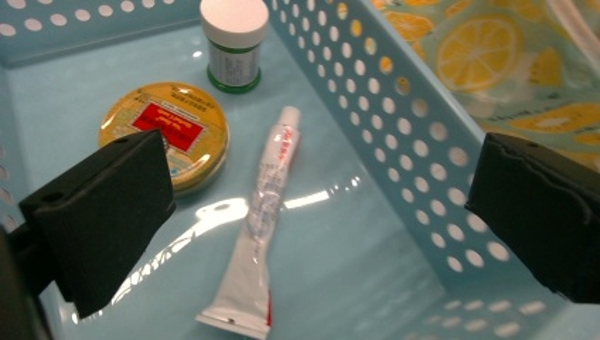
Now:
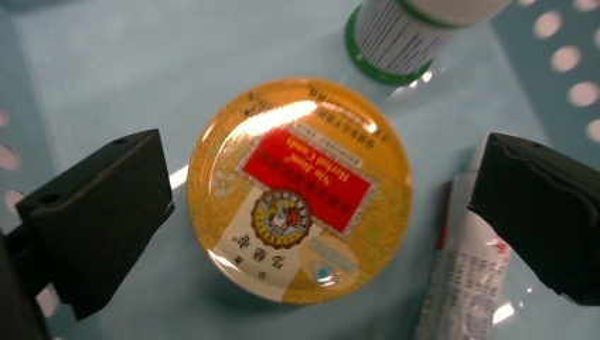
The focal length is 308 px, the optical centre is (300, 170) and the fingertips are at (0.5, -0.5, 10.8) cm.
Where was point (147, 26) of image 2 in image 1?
[90, 71]
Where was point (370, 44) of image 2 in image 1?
[214, 70]
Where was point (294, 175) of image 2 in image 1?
[161, 126]
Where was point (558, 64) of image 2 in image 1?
[309, 59]
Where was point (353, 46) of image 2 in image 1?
[213, 79]
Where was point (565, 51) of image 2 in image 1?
[310, 53]
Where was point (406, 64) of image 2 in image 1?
[235, 78]
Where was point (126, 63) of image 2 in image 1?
[74, 90]
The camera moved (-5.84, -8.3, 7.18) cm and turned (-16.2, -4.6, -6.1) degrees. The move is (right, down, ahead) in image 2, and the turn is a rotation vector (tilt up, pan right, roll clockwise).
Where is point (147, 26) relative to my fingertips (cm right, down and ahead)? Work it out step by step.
In image 1: (90, 71)
Lens distortion: small
Corrected for the turn = (90, 71) rotated by (16.2, 4.6, 6.1) degrees = (113, -53)
Parallax in y = -53 − 26 = -79 px
Pixels from centre = -53 − 170 = -223 px
Depth = (focal length × move down − pixels from centre × move ahead) / parallax = (308 × (-8.3) − (-223) × 7.18) / (-79) = (-2556.4 − (-1601.14)) / (-79) = -955.26 / (-79) = 12.1 cm
Right of the camera = (x − centre x) × depth / focal length = (147 − 300) × 12.1 / 308 = -6.0 cm
Down from the camera = (y − centre y) × depth / focal length = (26 − 170) × 12.1 / 308 = -5.7 cm
Offset = (right, down, depth) − fingertips = (-6.0, -5.7, 12.1) − (0.5, -0.5, 10.8) = (-6.5, -5.2, 1.3) cm
If I closed now, would that point be between the fingertips? no
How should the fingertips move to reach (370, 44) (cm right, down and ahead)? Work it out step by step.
In image 1: (214, 70)
Lens distortion: small
Corrected for the turn = (214, 70) rotated by (16.2, 4.6, 6.1) degrees = (247, -45)
Parallax in x = 247 − 370 = -123 px
Pixels from centre = 247 − 300 = -53 px
Depth = (focal length × move right − pixels from centre × move ahead) / parallax = (308 × (-5.84) − (-53) × 7.18) / (-123) = (-1798.72 − (-380.54)) / (-123) = -1418.18 / (-123) = 11.5 cm
Right of the camera = (x − centre x) × depth / focal length = (370 − 300) × 11.5 / 308 = 2.6 cm
Down from the camera = (y − centre y) × depth / focal length = (44 − 170) × 11.5 / 308 = -4.7 cm
Offset = (right, down, depth) − fingertips = (2.6, -4.7, 11.5) − (0.5, -0.5, 10.8) = (2.1, -4.2, 0.7) cm
If I closed now, would that point be between the fingertips? no
